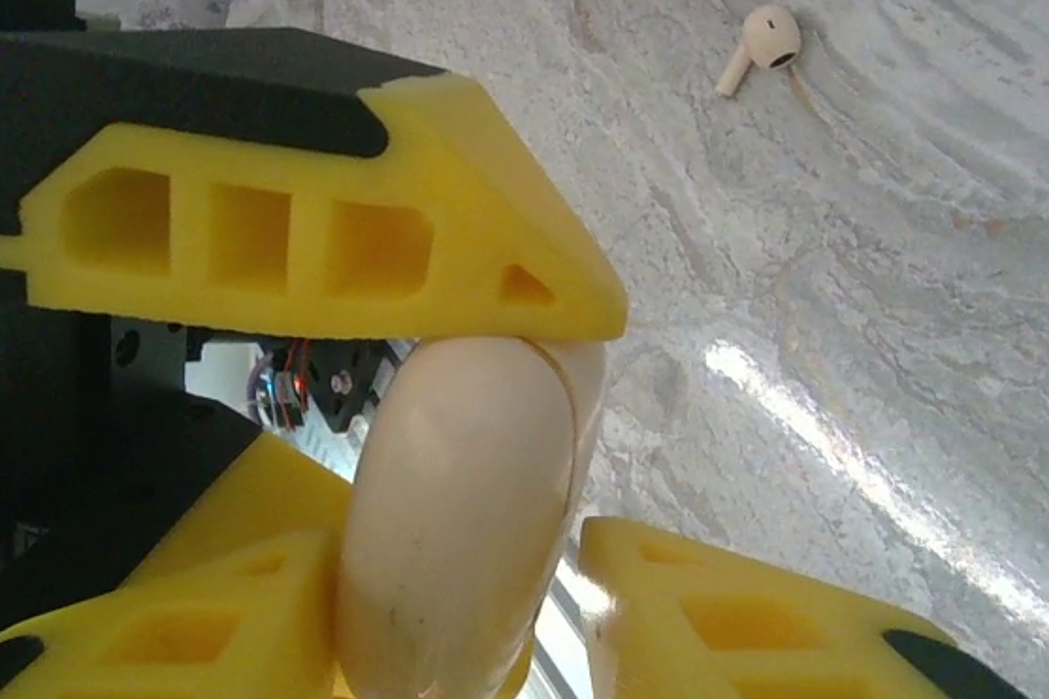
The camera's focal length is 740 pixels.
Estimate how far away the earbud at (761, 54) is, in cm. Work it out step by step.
True size ≈ 1.5 cm
Endpoints: (738, 45), (785, 65)
Apparent size = √((785 - 738)² + (65 - 45)²) = 51 px
Depth = focal length · true size / apparent size = 740 · 1.5 / 51 = 21.8 cm
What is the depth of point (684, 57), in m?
0.250
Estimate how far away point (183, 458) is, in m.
0.124
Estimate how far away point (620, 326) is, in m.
0.081
